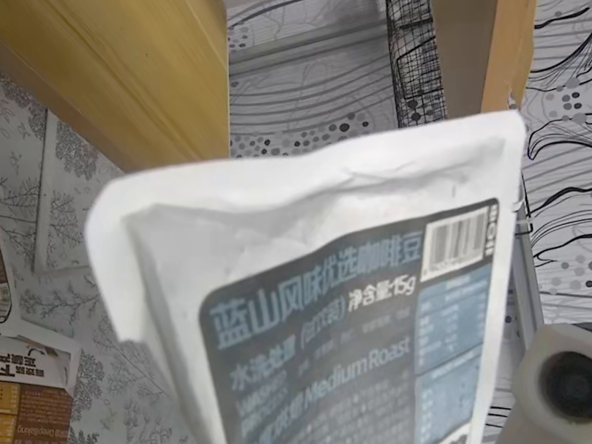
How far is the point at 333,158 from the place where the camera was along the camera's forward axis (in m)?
0.084

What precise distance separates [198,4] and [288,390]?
1.117 feet

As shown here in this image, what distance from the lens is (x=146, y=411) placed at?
1.652 feet

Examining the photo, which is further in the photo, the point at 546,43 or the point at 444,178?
the point at 546,43

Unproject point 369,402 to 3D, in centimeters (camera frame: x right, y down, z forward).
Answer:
(1.5, 3.4, 9.7)

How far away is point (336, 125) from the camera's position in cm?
87.3

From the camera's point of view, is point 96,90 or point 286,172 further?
point 96,90

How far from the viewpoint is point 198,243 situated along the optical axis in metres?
0.069

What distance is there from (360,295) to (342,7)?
82.9cm

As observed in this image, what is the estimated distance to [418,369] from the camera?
0.105 m

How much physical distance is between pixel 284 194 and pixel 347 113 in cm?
81.6

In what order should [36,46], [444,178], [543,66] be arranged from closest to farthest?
[444,178] → [36,46] → [543,66]

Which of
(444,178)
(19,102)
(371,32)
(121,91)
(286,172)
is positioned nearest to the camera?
(286,172)

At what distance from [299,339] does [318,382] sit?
1.1 centimetres

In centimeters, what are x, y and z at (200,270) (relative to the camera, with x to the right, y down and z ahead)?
(-1.4, 0.7, 6.9)

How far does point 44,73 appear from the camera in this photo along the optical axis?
0.190 m

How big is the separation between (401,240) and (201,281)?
4.3cm

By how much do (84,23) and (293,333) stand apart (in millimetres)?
197

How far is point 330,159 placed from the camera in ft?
0.274

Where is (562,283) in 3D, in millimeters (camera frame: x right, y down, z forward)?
(384, 87, 730)

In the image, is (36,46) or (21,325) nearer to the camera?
(36,46)

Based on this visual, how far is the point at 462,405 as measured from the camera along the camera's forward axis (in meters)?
0.116

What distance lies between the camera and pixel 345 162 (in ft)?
0.280
